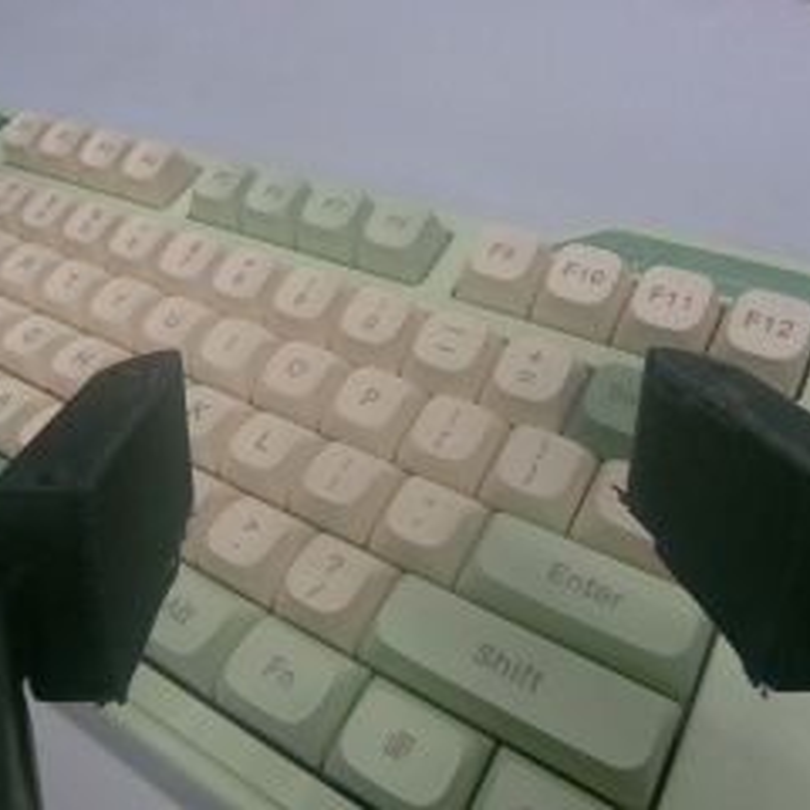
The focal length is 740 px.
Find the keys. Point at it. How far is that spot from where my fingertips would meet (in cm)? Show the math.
Where the fingertips would meet: pixel (417, 460), depth ~ 11.2 cm
Keys: pixel (356, 437), depth ~ 15.3 cm
Ahead = object depth - fingertip depth = 15.3 - 11.2 = 4.1 cm
Right of the fingertips ~ -0.9 cm
Down from the fingertips ~ -0.2 cm
Straight-line distance = sqrt(ahead**2 + right**2 + down**2) = sqrt(4.1**2 + (-0.9)**2 + (-0.2)**2) = 4.2 cm
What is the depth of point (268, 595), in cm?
13.6
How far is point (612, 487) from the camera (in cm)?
13.3
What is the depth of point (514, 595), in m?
0.126
